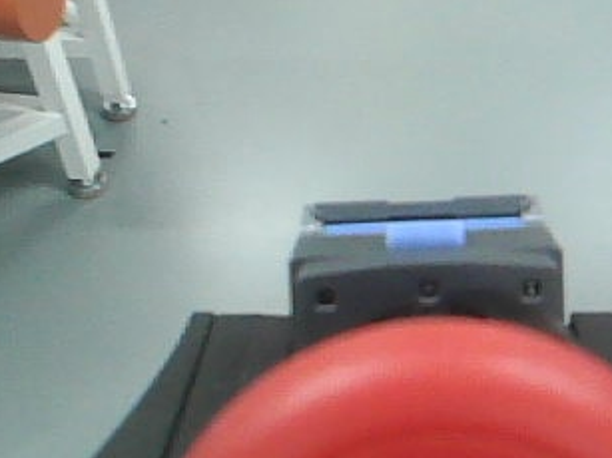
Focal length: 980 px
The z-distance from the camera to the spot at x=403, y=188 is 1.7 metres.
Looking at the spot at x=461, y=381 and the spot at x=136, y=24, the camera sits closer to the spot at x=461, y=381.
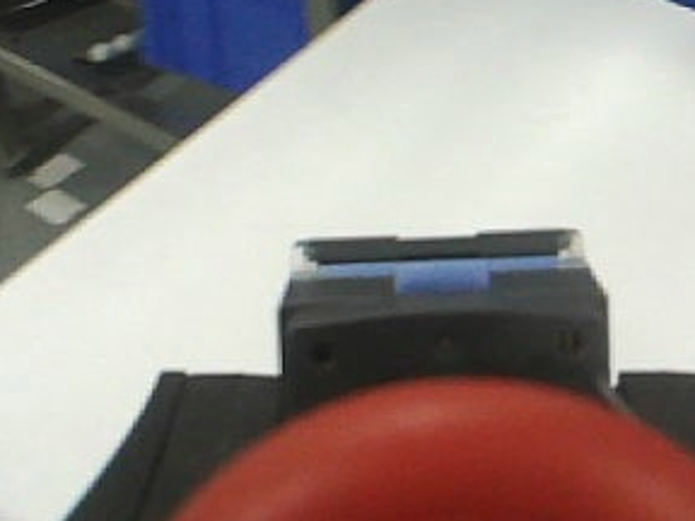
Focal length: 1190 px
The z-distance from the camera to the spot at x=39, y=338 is 0.6 metres.
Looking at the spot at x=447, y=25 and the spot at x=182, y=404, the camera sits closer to the spot at x=182, y=404.
